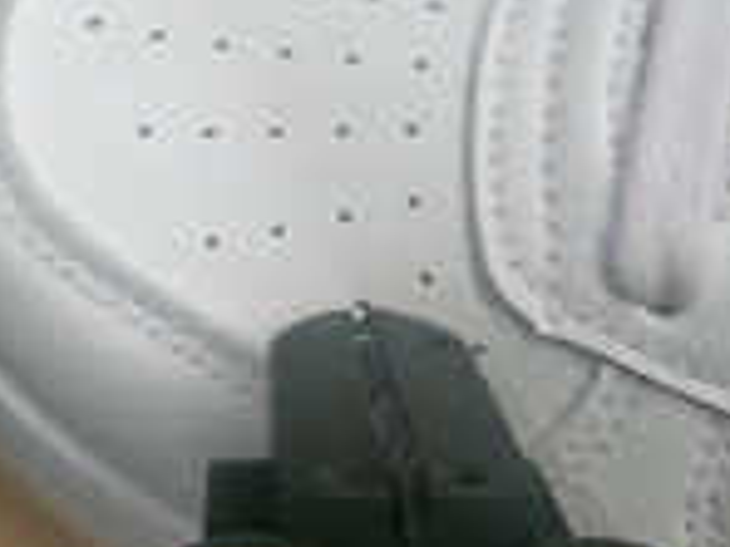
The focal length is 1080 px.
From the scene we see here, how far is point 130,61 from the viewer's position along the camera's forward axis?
0.150 m

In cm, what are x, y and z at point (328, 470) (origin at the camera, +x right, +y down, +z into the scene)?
(-0.3, 1.5, 8.3)

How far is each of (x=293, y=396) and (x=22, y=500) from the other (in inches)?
3.00

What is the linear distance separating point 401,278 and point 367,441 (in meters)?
0.044

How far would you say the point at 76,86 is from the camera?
146 millimetres

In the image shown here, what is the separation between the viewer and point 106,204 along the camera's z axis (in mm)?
133

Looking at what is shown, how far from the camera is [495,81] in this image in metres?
0.132

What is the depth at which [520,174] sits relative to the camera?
4.94 inches

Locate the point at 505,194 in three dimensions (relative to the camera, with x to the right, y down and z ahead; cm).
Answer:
(1.6, -0.9, 12.6)

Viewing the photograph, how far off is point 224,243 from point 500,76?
3.9 cm

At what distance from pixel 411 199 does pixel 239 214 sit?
2.1cm

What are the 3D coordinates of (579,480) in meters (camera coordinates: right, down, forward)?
(0.023, 0.023, 0.118)

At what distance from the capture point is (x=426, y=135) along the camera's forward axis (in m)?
0.135

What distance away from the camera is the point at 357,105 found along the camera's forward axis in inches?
5.52

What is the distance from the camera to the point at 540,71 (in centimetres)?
12.9

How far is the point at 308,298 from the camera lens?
0.128 m

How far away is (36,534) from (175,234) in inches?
2.09

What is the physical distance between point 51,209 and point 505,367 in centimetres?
5.8

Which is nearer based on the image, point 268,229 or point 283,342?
point 283,342
